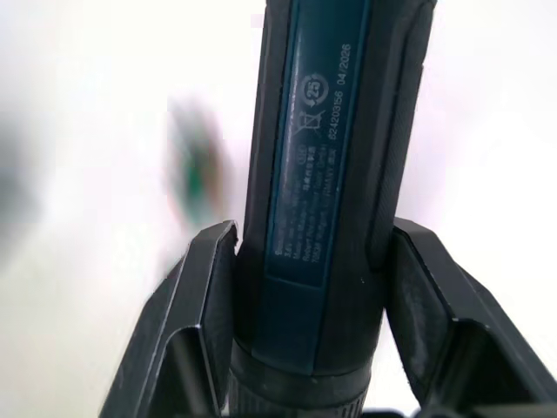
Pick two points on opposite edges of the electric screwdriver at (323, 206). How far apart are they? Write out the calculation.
Physical span ~ 3.3 cm
Edge pixels: (247, 197), (393, 215)
Span in pixels = sqrt((393 - 247)**2 + (215 - 197)**2) = 147 px
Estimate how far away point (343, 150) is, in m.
0.07
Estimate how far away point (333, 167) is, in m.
0.07
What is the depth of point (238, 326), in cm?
8.4
